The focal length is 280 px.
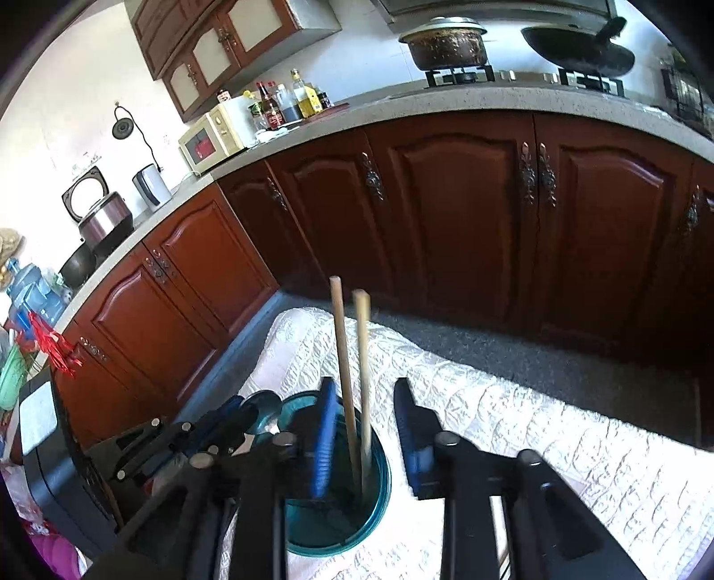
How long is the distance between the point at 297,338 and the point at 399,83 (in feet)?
3.631

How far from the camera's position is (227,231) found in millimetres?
1106

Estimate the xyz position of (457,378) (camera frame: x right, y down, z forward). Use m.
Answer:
(0.097, 0.061, 0.258)

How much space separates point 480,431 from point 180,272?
1.179 metres

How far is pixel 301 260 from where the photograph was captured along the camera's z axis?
1.133 meters

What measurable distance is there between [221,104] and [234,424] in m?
1.367

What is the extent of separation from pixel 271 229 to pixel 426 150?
753 millimetres

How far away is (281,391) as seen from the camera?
0.360 m

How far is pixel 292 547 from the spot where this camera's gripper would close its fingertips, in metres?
0.139

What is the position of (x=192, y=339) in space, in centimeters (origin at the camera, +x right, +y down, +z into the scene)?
(-75.6, 9.9, 107.6)

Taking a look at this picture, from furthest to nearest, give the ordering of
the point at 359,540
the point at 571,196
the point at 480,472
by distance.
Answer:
the point at 571,196
the point at 359,540
the point at 480,472

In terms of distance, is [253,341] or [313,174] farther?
[253,341]

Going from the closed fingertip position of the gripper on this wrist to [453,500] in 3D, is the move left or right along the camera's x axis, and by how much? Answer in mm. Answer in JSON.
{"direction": "right", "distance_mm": 22}

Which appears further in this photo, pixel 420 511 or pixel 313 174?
pixel 313 174

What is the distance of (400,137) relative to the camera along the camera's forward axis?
1.765 feet

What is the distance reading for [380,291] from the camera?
3.386 feet

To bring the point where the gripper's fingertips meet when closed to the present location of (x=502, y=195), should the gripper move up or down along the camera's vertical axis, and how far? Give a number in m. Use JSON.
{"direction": "up", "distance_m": 0.315}

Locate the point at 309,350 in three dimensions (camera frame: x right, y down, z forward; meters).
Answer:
(-0.068, 0.045, 0.367)

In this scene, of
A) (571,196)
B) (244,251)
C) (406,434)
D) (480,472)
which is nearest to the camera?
(480,472)

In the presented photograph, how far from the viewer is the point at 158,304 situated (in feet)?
2.988

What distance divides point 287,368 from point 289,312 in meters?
0.105

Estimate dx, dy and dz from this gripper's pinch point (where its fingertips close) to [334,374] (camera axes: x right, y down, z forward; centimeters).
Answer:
(-3.2, 3.4, 20.5)

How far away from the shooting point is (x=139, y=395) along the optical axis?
0.883 m

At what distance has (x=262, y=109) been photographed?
0.900 meters

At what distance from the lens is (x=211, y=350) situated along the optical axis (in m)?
1.177

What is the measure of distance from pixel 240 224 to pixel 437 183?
93.6 cm

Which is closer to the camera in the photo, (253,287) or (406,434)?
(406,434)
